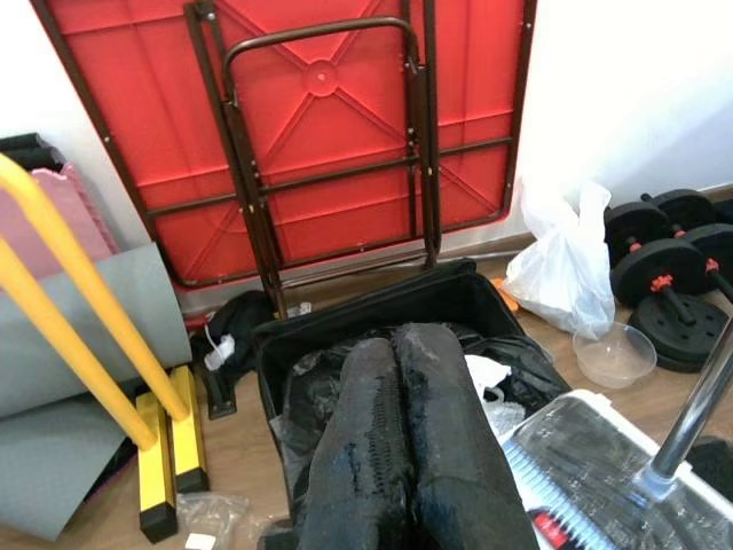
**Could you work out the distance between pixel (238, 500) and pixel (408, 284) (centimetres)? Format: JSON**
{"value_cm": 54.5}

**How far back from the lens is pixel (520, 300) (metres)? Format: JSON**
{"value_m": 1.180}

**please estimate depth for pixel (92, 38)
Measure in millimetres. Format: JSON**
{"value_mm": 754}

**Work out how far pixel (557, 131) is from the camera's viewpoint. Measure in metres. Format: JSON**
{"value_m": 1.179}

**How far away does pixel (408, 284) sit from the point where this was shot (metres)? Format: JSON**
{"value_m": 0.896}

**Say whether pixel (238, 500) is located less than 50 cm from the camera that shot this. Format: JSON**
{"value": false}

